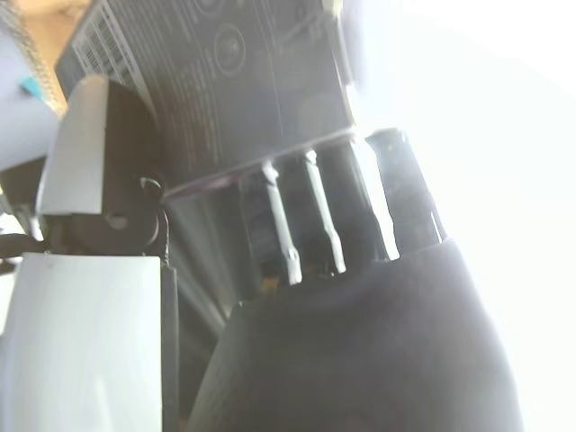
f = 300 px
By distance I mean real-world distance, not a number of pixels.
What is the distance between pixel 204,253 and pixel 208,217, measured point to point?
about 9.6 centimetres

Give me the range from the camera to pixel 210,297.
about 79.5 centimetres

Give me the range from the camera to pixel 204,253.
about 78.4 centimetres

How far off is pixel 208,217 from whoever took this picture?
about 78.6 centimetres

